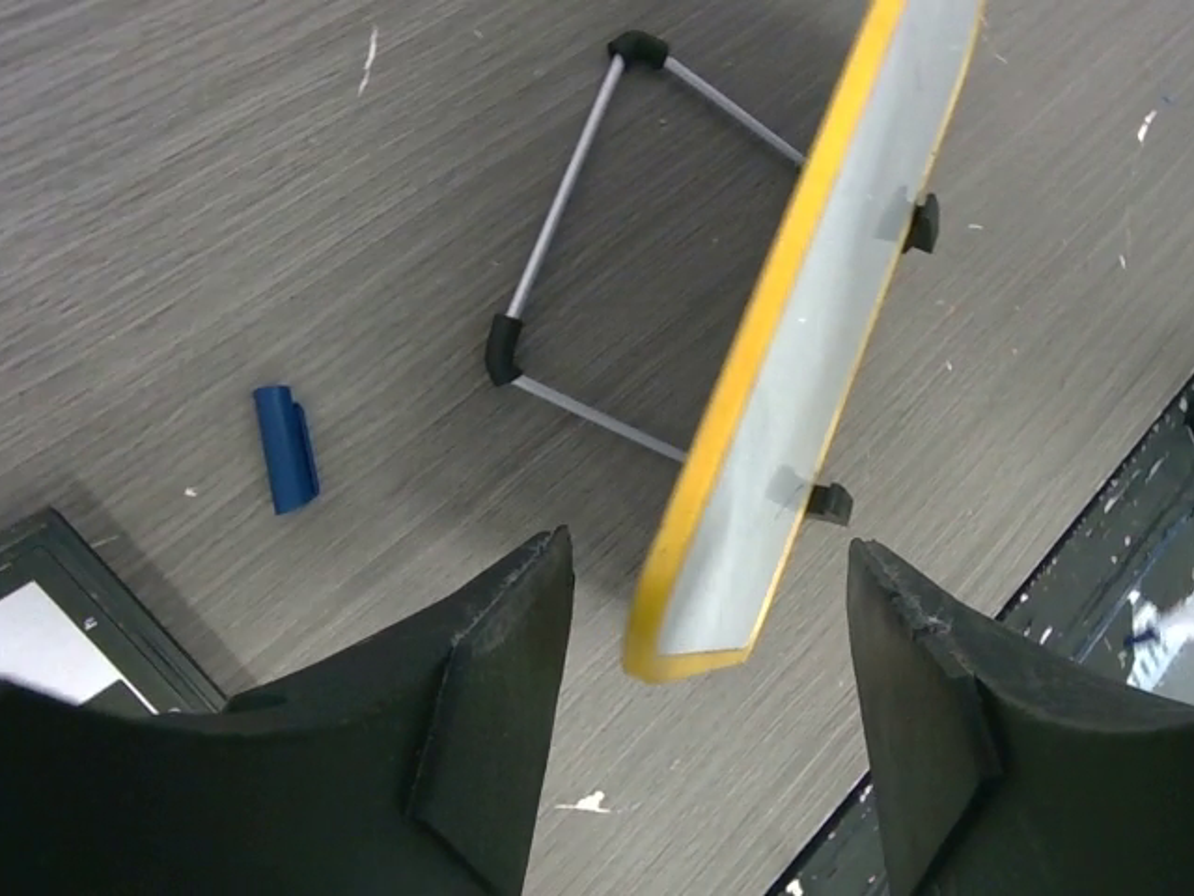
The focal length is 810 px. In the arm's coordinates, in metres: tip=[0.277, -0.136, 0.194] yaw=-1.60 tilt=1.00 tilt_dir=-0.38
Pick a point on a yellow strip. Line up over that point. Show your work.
Yellow strip: pixel (646, 663)
Spot straight below the gripper: (706, 549)
Offset right in the picture ≈ -0.010 m
Offset up in the picture ≈ -0.020 m
Picture right, in the arm's axes = (cos(yaw), sin(yaw)) = (cos(-1.60), sin(-1.60)) = (-0.029, -1.000)
Picture up, in the arm's axes = (-sin(yaw), cos(yaw)) = (1.000, -0.029)
Move = offset right · picture right + offset up · picture up = -0.010 · (-0.029, -1.000) + (-0.020) · (1.000, -0.029) = (-0.020, 0.011) m
Goal = tip + move = (0.277, -0.136) + (-0.020, 0.011) = (0.257, -0.125) m
Length of the move = √((-0.020)² + 0.011²) = 0.023 m
Lined up before moving (within 0.02 m)? 0.023 ≥ 0.02, so no
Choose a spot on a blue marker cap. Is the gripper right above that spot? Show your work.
Blue marker cap: pixel (282, 424)
Spot straight below the gripper: (706, 549)
Offset right in the picture ≈ -0.071 m
Offset up in the picture ≈ 0.032 m
Picture right, in the arm's axes = (cos(yaw), sin(yaw)) = (cos(-1.60), sin(-1.60)) = (-0.029, -1.000)
Picture up, in the arm's axes = (-sin(yaw), cos(yaw)) = (1.000, -0.029)
Move = offset right · picture right + offset up · picture up = -0.071 · (-0.029, -1.000) + 0.032 · (1.000, -0.029) = (0.034, 0.070) m
Goal = tip + move = (0.277, -0.136) + (0.034, 0.070) = (0.311, -0.066) m
Length of the move = √(0.034² + 0.070²) = 0.078 m
Lined up (within 0.02 m)? 0.078 ≥ 0.02, so no
